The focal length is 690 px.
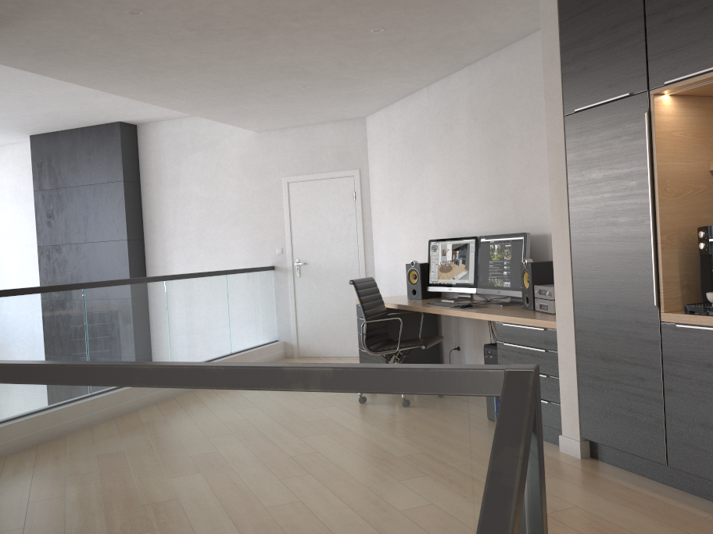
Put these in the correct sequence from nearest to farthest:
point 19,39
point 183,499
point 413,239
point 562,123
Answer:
point 183,499 → point 562,123 → point 19,39 → point 413,239

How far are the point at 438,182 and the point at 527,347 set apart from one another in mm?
2451

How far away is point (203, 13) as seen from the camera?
4152 mm

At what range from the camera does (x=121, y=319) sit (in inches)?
229

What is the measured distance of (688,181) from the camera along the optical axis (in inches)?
131

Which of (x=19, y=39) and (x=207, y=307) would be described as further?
(x=207, y=307)

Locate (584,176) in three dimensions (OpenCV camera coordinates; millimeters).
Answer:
(1214, -485, 3691)

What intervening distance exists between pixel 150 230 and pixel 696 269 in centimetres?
702

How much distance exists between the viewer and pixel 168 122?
343 inches

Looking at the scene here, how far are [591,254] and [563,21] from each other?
1.28m

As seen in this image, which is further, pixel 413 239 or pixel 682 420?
pixel 413 239

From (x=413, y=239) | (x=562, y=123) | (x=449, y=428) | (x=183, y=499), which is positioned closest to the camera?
(x=449, y=428)

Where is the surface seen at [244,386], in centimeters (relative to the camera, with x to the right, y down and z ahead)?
(-23, 25, 144)

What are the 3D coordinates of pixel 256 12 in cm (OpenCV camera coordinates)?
(-61, -154, 418)

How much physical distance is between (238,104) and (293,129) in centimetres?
144

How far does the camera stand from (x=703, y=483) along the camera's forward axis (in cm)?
317

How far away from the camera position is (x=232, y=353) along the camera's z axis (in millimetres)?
7351

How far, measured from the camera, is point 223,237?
8478mm

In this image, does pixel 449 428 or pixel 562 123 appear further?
pixel 562 123

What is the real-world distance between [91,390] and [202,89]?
480 cm

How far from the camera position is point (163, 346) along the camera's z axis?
6.30 m

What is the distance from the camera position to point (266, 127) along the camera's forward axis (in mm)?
7978

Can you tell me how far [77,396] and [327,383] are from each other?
666 mm
